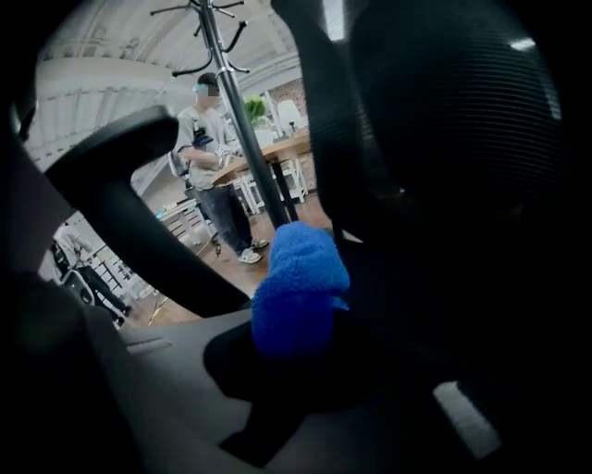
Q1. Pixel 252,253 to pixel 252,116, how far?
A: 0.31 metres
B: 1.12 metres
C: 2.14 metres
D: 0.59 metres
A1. B

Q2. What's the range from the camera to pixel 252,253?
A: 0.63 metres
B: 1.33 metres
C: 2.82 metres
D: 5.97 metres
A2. B

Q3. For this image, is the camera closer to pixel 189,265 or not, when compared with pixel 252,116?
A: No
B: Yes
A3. B

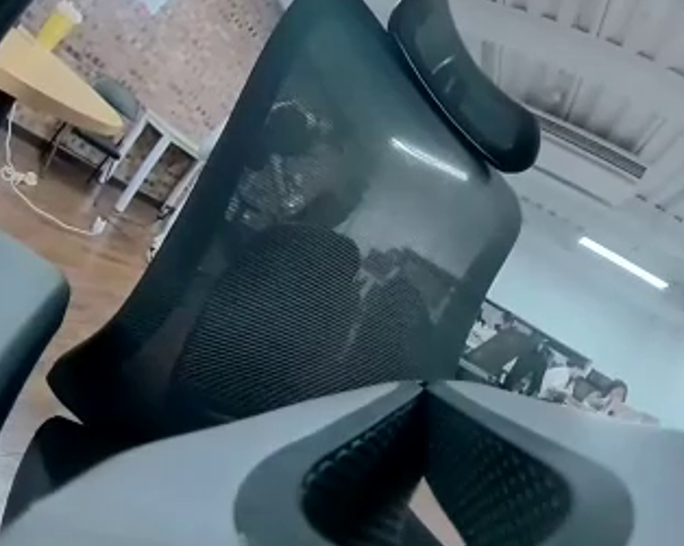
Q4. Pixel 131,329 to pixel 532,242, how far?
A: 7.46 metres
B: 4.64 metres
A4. B

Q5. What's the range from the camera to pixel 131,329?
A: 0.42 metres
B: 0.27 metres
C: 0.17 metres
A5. B

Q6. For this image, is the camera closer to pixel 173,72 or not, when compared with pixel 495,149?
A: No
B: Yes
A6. A

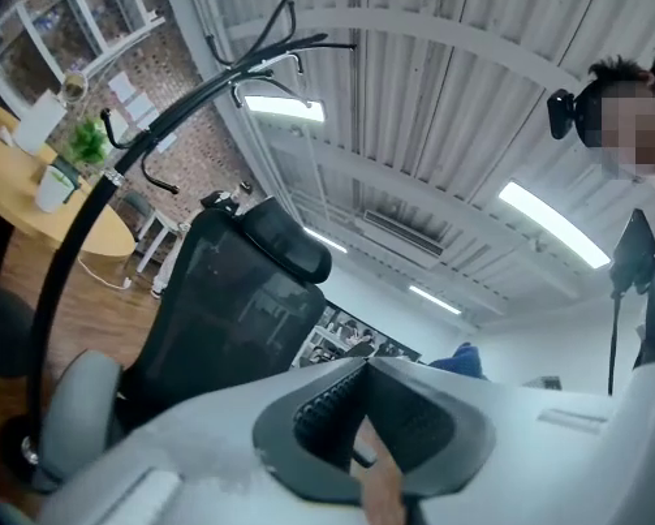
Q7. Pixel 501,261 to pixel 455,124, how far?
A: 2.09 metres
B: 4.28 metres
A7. A

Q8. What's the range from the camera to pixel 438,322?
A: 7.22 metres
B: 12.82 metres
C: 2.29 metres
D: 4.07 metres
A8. D

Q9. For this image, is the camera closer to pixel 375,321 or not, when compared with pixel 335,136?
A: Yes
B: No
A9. B

